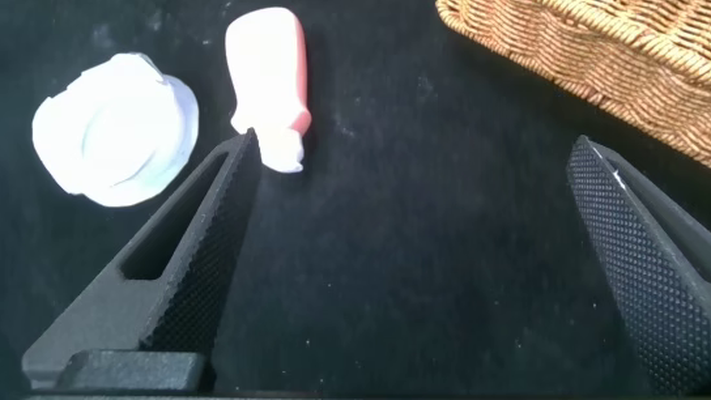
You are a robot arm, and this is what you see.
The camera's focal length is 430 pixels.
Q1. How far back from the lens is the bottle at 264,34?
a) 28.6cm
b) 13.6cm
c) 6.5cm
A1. a

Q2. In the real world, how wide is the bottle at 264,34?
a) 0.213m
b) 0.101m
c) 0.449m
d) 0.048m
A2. d

